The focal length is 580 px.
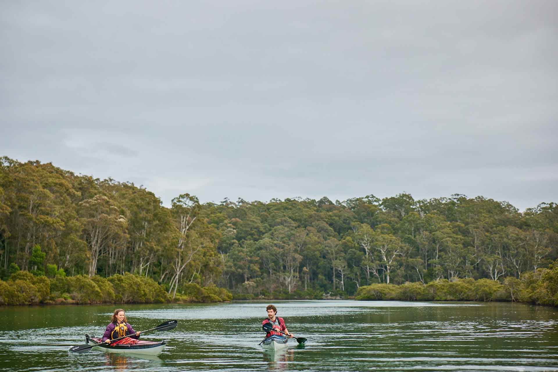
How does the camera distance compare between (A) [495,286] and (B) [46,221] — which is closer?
(B) [46,221]

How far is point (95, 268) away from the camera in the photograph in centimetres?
7369

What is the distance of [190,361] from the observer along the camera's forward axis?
1673cm

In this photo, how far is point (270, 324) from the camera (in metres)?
20.1

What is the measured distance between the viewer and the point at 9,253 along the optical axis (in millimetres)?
64812

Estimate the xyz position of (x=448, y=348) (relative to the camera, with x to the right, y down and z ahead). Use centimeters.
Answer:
(557, 533, 1900)

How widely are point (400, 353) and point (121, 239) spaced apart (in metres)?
62.1

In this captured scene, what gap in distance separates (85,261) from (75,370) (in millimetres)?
56758

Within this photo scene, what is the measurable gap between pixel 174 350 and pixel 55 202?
51789mm

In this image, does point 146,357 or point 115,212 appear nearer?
point 146,357

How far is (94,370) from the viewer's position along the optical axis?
51.2ft

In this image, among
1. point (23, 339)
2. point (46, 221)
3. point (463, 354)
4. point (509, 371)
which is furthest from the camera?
point (46, 221)

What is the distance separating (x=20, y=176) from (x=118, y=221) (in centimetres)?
1414

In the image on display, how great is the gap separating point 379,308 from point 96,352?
138 feet

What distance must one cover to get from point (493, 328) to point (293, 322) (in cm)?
1221

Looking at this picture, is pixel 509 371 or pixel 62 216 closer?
pixel 509 371

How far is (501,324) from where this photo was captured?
97.7 feet

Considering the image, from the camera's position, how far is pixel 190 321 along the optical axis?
3609cm

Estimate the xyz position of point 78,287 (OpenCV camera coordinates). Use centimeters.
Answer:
(-2128, 1083, 6162)

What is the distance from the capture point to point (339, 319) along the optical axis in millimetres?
38344

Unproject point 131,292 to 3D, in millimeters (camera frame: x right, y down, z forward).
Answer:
(-17559, 12646, 69000)

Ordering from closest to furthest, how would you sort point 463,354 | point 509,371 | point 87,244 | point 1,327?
point 509,371, point 463,354, point 1,327, point 87,244

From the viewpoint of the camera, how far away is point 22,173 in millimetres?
62406
